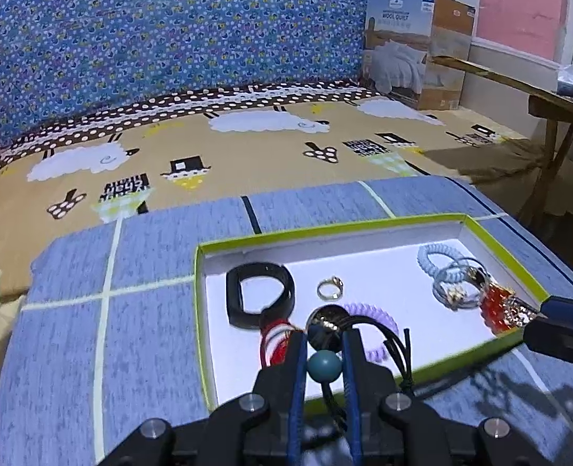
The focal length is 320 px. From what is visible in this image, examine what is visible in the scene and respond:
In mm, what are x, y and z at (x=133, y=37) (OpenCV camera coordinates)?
(-605, -752, 976)

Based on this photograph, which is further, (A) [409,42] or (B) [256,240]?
(A) [409,42]

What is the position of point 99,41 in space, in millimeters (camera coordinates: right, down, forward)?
(-734, -735, 920)

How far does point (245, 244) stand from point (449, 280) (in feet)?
0.61

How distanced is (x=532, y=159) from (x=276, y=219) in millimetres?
882

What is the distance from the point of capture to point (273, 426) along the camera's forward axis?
0.07m

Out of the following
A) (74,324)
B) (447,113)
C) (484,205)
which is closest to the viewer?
(74,324)

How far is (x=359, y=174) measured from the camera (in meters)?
0.62

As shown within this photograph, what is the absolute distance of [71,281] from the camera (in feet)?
0.88

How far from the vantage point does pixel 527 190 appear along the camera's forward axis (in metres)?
0.69

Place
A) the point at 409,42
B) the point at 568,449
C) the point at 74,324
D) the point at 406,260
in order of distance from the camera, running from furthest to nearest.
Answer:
the point at 409,42 → the point at 406,260 → the point at 74,324 → the point at 568,449

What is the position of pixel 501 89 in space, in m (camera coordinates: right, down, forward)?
(0.899, -0.644, 1.066)

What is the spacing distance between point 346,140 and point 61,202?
26.69 inches

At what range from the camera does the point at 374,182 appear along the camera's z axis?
0.43m

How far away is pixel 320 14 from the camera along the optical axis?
1.20 meters

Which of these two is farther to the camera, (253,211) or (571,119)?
(571,119)

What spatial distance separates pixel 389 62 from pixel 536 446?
4.677 feet

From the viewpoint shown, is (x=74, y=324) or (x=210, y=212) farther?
(x=210, y=212)

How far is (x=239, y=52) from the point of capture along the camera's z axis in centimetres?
118.6

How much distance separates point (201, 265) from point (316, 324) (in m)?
0.16

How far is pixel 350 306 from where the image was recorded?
24.0cm

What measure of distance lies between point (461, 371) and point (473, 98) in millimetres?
1447

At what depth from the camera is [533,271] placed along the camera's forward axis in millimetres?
281
